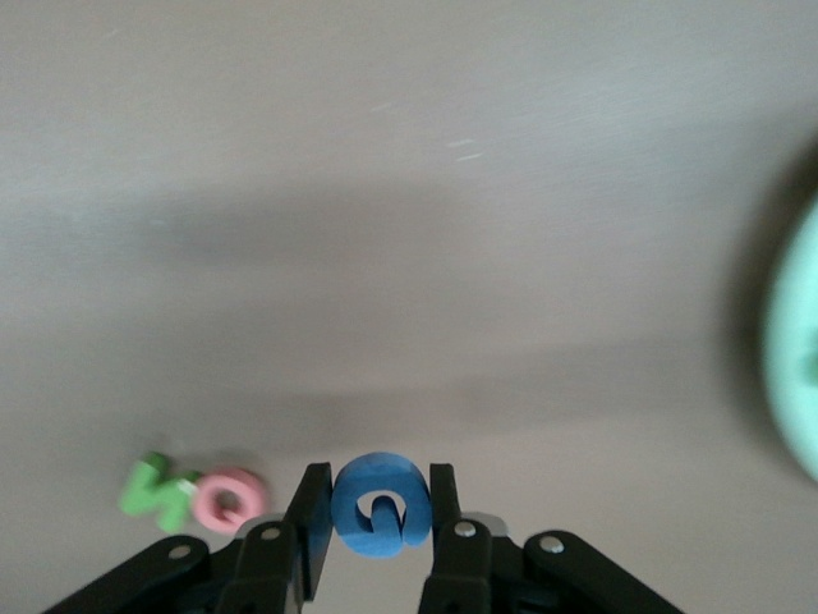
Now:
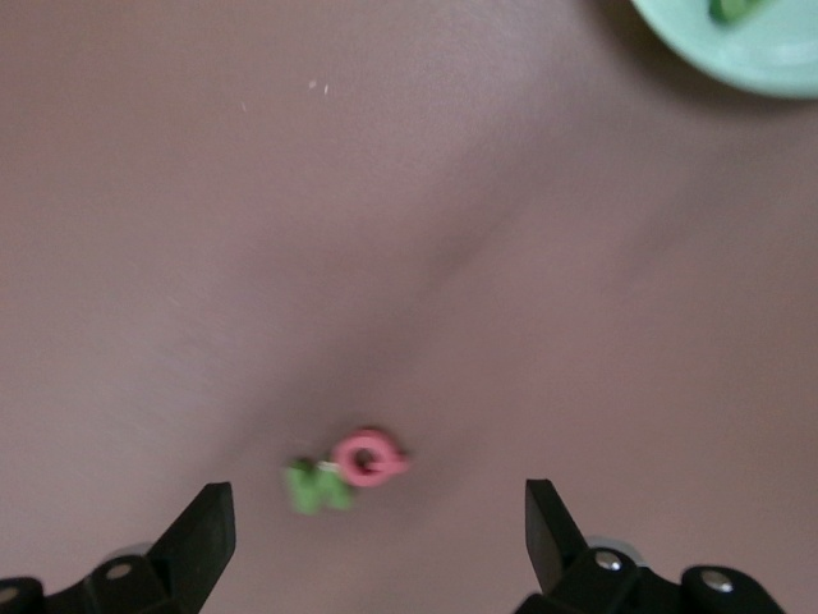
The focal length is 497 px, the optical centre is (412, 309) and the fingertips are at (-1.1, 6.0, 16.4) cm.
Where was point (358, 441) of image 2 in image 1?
[235, 484]
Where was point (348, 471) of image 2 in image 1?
[202, 503]
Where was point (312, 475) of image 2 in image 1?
[162, 482]
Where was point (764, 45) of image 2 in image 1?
out of view
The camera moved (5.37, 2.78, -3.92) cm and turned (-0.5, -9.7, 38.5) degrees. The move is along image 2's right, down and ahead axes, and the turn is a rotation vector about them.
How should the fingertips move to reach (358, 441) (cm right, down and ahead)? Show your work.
In image 1: (235, 484)
Lens distortion: small
With the camera's turn undone = (235, 484) rotated by (0.5, 9.7, -38.5) degrees = (459, 519)
Parallax in x = 459 − 358 = 101 px
Pixels from centre = 459 − 412 = 47 px
Depth = (focal length × move right − pixels from centre × move ahead) / parallax = (497 × 5.37 − 47 × (-3.92)) / 101 = (2668.89 − (-184.24)) / 101 = 2853.13 / 101 = 28.2 cm
Right of the camera = (x − centre x) × depth / focal length = (358 − 412) × 28.2 / 497 = -3.1 cm
Down from the camera = (y − centre y) × depth / focal length = (441 − 309) × 28.2 / 497 = 7.5 cm
From the fingertips = (right, down, depth) − fingertips = (-3.1, 7.5, 28.2) − (-1.1, 6.0, 16.4) = (-2.0, 1.5, 11.8) cm
Between the fingers? no
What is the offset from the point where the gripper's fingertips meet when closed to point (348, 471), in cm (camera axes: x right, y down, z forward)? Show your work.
In image 1: (202, 503)
Lens distortion: small
With the camera's turn undone = (202, 503) rotated by (0.5, 9.7, -38.5) degrees = (446, 551)
Parallax in x = 446 − 348 = 98 px
Pixels from centre = 446 − 412 = 34 px
Depth = (focal length × move right − pixels from centre × move ahead) / parallax = (497 × 5.37 − 34 × (-3.92)) / 98 = (2668.89 − (-133.28)) / 98 = 2802.17 / 98 = 28.6 cm
Right of the camera = (x − centre x) × depth / focal length = (348 − 412) × 28.6 / 497 = -3.7 cm
Down from the camera = (y − centre y) × depth / focal length = (471 − 309) × 28.6 / 497 = 9.3 cm
From the fingertips = (right, down, depth) − fingertips = (-3.7, 9.3, 28.6) − (-1.1, 6.0, 16.4) = (-2.6, 3.3, 12.2) cm
Between the fingers? no
